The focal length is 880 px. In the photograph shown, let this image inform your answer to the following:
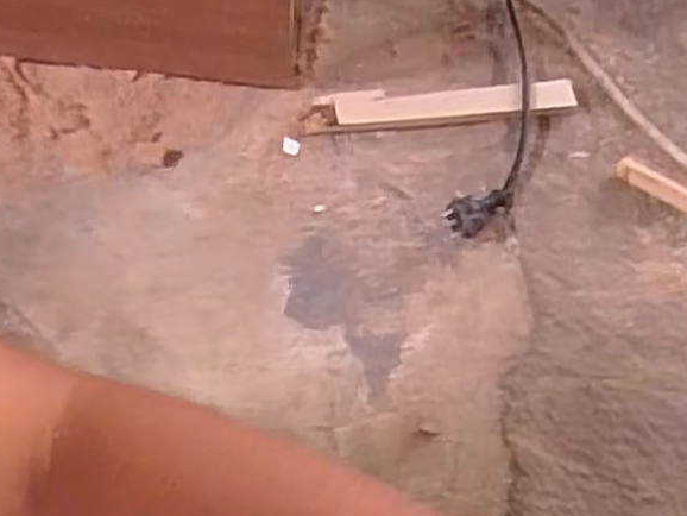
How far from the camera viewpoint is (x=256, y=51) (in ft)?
2.654

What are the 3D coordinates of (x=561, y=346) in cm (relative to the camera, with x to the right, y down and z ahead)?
(17.2, 7.1, 71.2)

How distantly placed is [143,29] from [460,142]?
0.303 m

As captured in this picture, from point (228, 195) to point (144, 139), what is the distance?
95 mm

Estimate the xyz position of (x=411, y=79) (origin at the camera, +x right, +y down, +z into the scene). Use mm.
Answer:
(62, -167, 847)

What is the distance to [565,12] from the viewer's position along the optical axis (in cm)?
90.8

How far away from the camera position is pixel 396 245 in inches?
29.83

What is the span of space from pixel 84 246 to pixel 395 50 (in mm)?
356

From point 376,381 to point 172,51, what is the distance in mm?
358

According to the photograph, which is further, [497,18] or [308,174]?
[497,18]

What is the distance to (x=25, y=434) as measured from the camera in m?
0.286

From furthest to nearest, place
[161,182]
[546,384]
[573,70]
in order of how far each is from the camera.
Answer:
[573,70] → [161,182] → [546,384]

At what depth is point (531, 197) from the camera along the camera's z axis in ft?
2.560

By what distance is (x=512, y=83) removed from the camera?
0.843 meters

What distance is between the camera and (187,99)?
0.825 metres

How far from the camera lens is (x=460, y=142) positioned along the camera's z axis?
32.02 inches

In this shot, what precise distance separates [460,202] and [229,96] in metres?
0.239

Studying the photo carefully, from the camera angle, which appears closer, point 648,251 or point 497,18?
point 648,251

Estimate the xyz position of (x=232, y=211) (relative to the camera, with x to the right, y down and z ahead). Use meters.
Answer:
(-0.098, -0.040, 0.763)

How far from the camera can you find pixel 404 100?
83.2 centimetres

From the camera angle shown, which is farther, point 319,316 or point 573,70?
point 573,70

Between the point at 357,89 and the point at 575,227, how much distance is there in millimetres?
235

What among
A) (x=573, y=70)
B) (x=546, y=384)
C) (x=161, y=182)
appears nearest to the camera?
(x=546, y=384)
